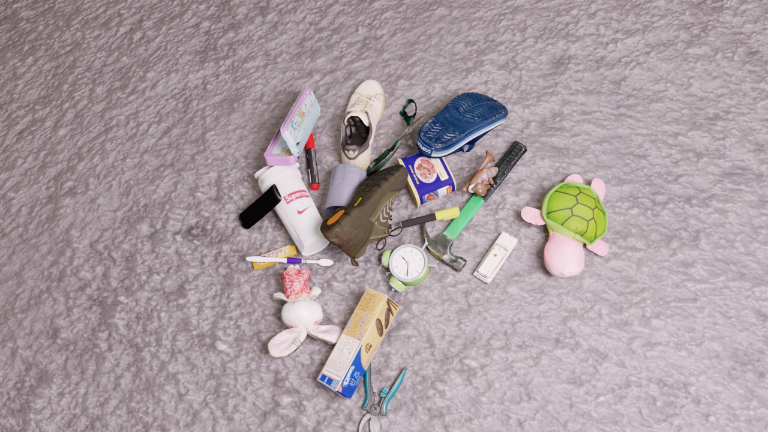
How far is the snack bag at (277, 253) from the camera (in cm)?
118.9
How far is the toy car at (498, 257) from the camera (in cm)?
111.4
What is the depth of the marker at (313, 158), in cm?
127.0
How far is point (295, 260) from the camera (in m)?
1.160
